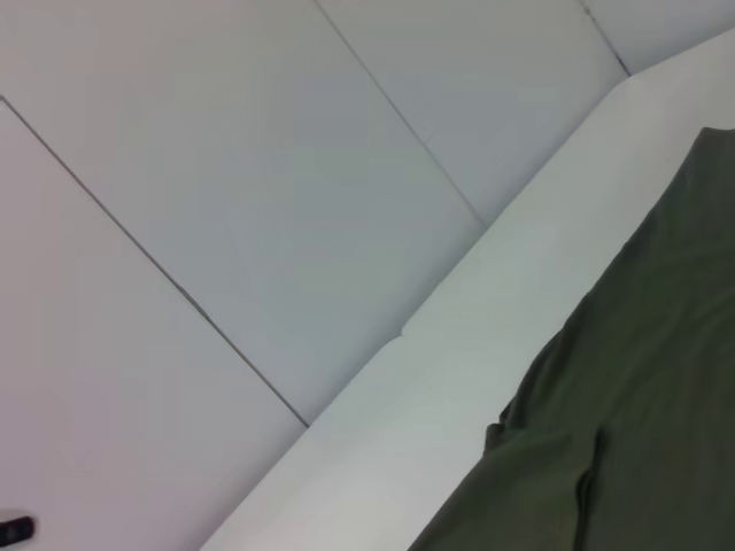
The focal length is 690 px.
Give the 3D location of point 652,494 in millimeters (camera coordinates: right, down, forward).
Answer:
(152, 118, 384)

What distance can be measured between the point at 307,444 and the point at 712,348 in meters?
0.483

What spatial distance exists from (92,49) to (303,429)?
0.497m

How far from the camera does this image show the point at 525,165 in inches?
41.41

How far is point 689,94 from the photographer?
2.850 feet

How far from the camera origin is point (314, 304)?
873 millimetres

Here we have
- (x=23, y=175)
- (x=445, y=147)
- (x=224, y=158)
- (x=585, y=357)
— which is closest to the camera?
(x=585, y=357)

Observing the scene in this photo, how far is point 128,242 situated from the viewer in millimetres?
773

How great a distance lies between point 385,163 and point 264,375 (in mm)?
325

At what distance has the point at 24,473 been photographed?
2.318ft

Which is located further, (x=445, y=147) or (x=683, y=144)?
(x=445, y=147)

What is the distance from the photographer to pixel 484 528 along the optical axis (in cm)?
44.9

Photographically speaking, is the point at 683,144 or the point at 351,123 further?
the point at 351,123

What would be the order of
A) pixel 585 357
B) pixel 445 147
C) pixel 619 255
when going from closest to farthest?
pixel 585 357 < pixel 619 255 < pixel 445 147

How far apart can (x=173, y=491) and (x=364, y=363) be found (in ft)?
0.897

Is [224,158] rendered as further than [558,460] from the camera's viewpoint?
Yes

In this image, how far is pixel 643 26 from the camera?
1055 mm

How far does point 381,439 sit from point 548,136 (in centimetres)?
60.6

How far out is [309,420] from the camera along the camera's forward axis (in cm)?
85.8

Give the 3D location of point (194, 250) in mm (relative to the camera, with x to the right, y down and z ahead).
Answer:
(-208, -32, 807)

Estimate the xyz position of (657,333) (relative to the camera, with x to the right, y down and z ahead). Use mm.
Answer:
(202, 39, 500)

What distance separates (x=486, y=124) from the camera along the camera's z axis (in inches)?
40.14

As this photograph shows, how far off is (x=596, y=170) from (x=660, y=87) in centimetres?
19.2
